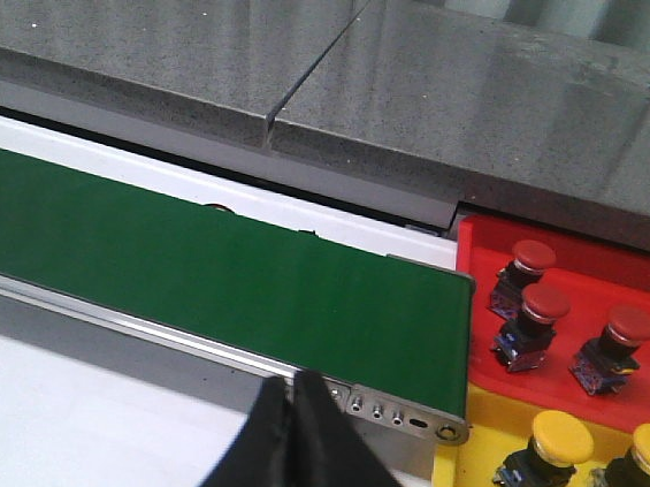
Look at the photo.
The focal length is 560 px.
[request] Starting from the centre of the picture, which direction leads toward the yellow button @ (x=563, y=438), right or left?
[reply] Right
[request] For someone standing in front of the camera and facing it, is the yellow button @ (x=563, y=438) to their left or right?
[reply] Left
